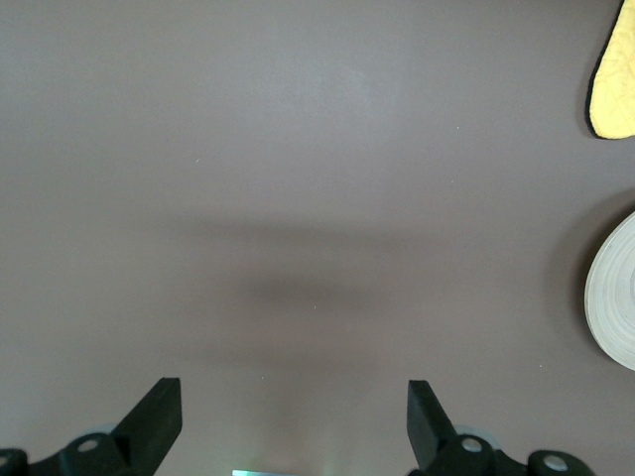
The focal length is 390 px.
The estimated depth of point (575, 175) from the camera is 21.9 inches.
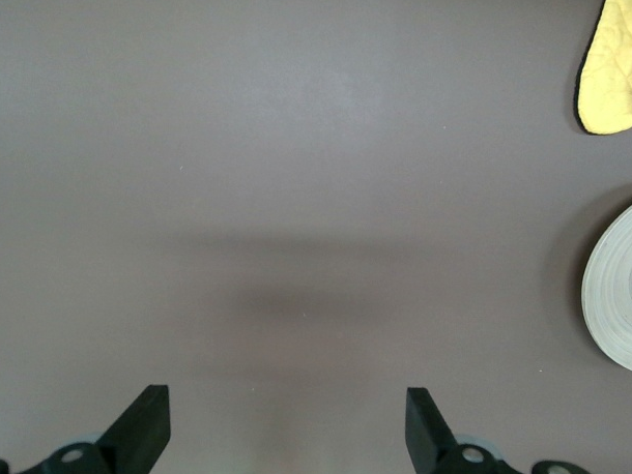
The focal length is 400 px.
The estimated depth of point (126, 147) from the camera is 22.2 inches.
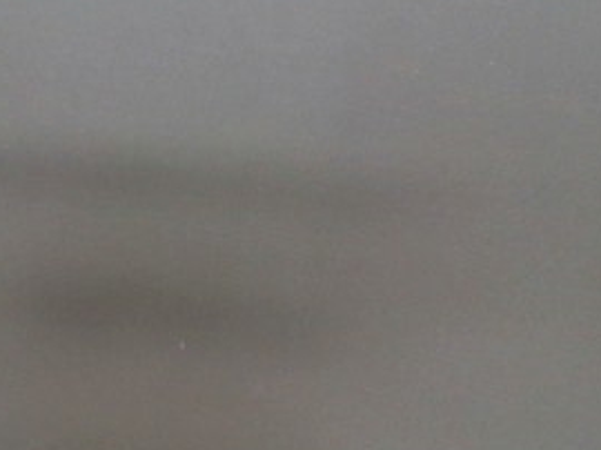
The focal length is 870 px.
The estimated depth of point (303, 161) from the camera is 22.7 inches.
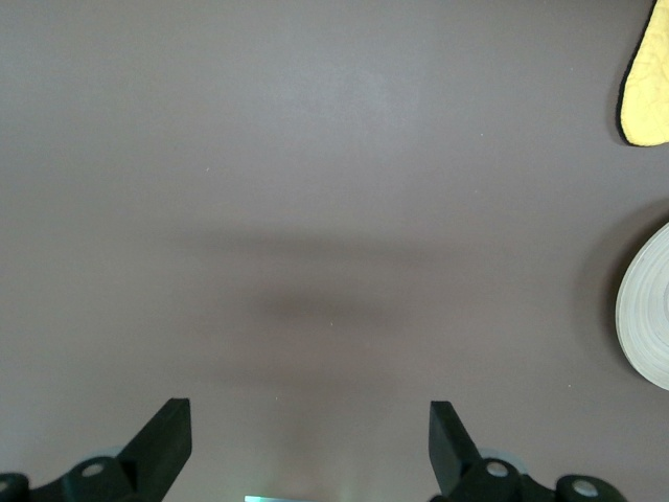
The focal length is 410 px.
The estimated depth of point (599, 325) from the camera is 23.9 inches.
